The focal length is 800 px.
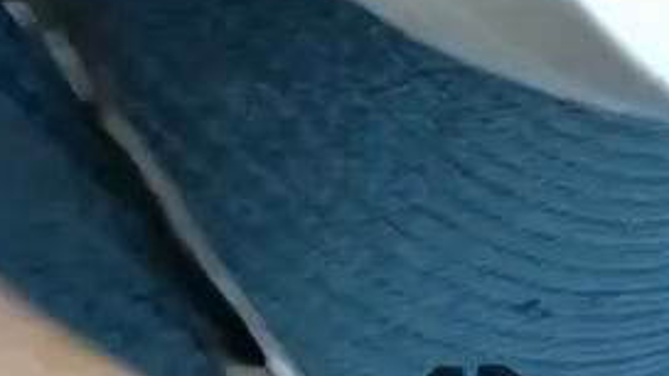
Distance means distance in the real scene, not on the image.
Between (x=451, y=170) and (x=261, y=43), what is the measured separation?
4.2cm

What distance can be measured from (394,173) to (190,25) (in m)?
0.041

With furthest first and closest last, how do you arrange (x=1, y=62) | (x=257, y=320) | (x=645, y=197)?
1. (x=645, y=197)
2. (x=257, y=320)
3. (x=1, y=62)

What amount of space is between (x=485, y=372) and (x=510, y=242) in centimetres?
5.2

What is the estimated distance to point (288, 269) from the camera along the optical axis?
126 millimetres

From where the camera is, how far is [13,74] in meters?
0.103

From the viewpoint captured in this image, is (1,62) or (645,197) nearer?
(1,62)

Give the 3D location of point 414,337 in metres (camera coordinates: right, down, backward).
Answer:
(0.015, 0.027, -0.141)

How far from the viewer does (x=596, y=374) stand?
170 mm

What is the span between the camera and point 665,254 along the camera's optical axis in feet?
0.581

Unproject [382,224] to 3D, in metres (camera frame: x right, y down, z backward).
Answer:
(0.008, 0.006, -0.134)

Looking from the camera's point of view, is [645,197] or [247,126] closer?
[247,126]

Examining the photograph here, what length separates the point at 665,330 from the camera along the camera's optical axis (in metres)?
0.181

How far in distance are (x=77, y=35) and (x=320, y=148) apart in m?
0.039

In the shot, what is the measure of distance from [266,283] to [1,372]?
0.129 ft

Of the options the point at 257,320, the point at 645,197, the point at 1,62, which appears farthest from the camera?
the point at 645,197

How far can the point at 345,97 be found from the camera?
0.416 feet

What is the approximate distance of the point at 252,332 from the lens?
124 mm

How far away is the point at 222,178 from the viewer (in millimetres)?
119

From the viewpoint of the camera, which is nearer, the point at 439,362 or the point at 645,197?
the point at 439,362

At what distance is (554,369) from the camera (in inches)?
6.41

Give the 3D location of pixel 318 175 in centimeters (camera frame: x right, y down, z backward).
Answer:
(-0.2, -0.2, -12.6)
